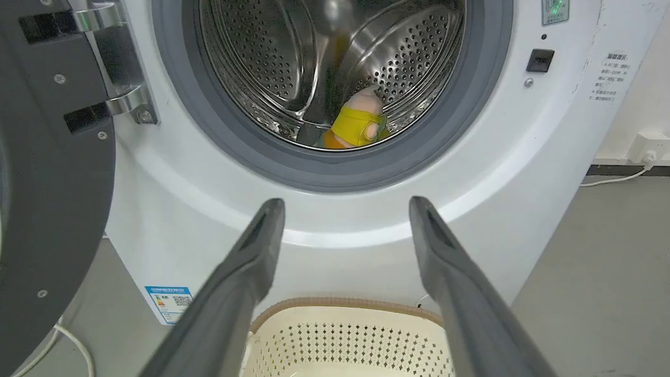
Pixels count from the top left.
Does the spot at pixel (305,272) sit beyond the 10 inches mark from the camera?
Yes.
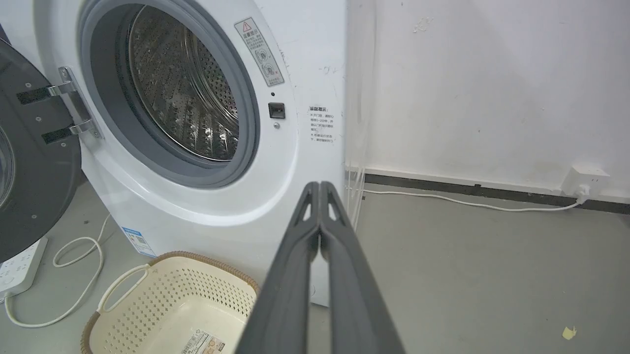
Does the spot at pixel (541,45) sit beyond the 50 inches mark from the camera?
No.
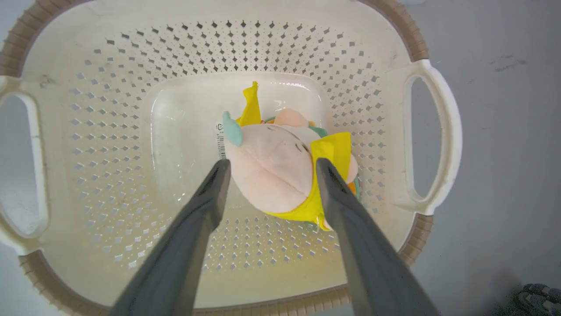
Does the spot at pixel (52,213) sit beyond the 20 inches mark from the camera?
No.
